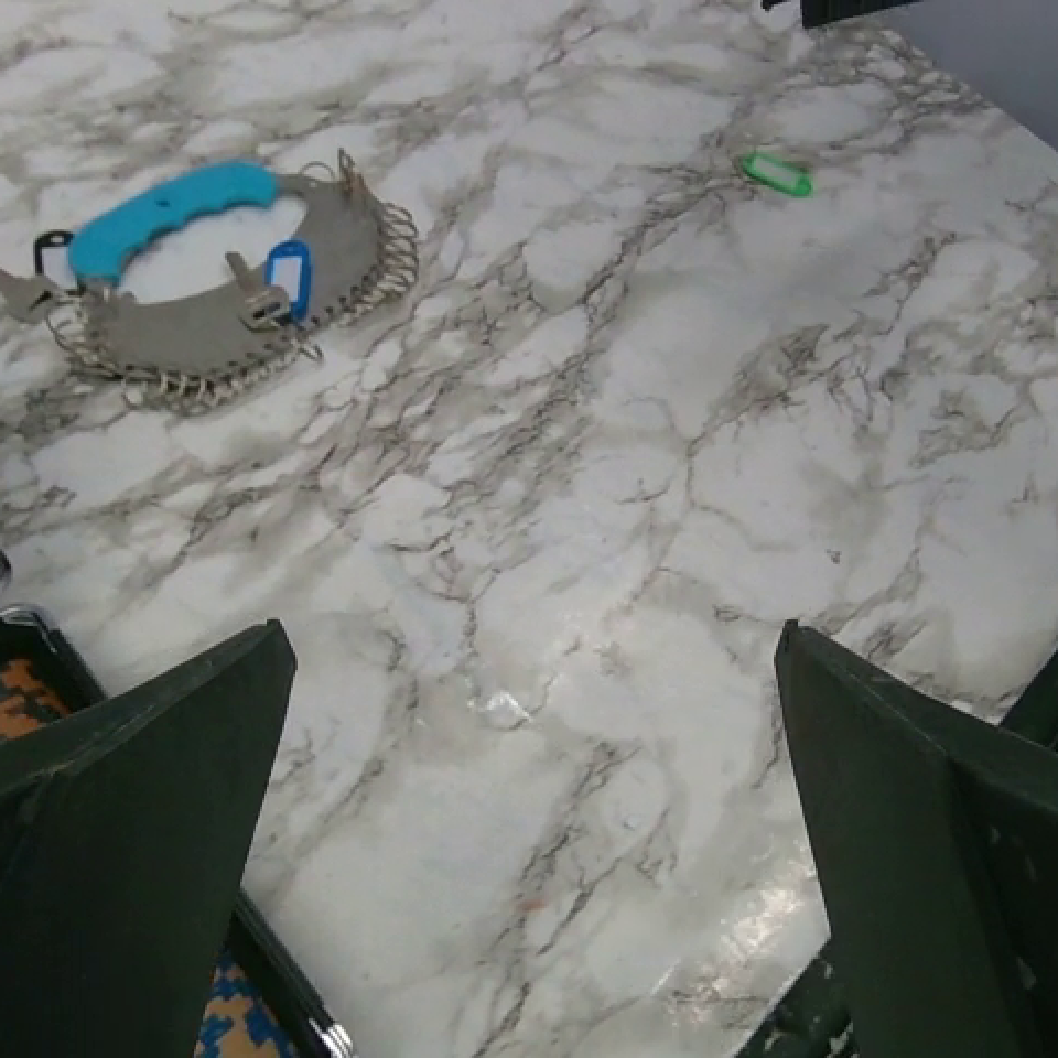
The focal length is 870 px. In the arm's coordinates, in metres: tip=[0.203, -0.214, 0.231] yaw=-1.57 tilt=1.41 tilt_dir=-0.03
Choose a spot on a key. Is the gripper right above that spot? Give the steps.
Key: at (29, 296)
Going straight down, the gripper lands at: (451, 866)
Offset right in the picture: about -0.221 m
Offset up in the picture: about 0.254 m
Picture right, in the arm's axes = (cos(yaw), sin(yaw)) = (cos(-1.57), sin(-1.57)) = (0.001, -1.000)
Picture up, in the arm's axes = (-sin(yaw), cos(yaw)) = (1.000, 0.001)
Move = offset right * picture right + offset up * picture up = -0.221 * (0.001, -1.000) + 0.254 * (1.000, 0.001) = (0.254, 0.221) m
Goal = tip + move = (0.203, -0.214) + (0.254, 0.221) = (0.457, 0.007) m
Length of the move = sqrt(0.254^2 + 0.221^2) = 0.337 m
Lined up (within 0.02 m)? 0.337 >= 0.02, so no
